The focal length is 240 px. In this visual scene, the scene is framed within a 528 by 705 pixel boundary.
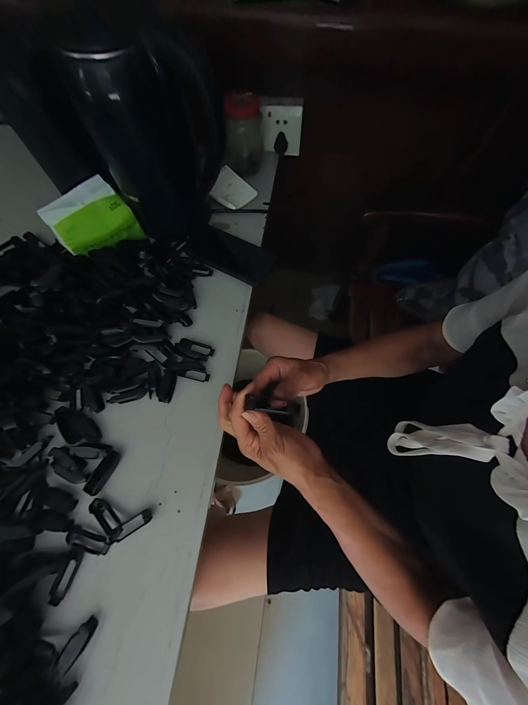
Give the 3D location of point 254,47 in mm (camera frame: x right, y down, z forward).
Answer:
(-15, -461, 367)

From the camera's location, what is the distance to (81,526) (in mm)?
309

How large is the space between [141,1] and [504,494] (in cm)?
51.1

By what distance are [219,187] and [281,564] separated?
707mm

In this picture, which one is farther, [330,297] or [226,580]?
[330,297]

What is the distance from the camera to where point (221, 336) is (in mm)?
394

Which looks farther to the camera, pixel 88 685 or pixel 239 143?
pixel 239 143

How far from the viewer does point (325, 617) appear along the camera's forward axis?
2.333ft

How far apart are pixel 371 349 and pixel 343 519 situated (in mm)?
222

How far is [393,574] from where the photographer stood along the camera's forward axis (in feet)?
0.85

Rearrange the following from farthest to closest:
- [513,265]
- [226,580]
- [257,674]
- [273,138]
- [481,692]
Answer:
[257,674] > [273,138] > [513,265] > [226,580] > [481,692]

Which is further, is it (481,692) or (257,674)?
(257,674)

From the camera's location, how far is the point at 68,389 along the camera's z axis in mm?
360

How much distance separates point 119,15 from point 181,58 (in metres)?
0.07

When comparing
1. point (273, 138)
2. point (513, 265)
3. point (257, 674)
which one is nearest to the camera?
point (513, 265)

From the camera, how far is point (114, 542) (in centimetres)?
29.8

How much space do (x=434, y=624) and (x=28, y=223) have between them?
0.82 m

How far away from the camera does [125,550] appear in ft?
0.98

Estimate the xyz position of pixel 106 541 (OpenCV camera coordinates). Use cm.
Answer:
(-19.4, 23.3, 29.8)

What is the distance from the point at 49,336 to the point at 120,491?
23.5 centimetres

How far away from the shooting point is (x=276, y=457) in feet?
0.85

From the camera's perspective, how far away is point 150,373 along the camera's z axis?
0.37 metres

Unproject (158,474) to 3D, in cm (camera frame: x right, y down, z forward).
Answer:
(-14.3, 16.5, 32.9)
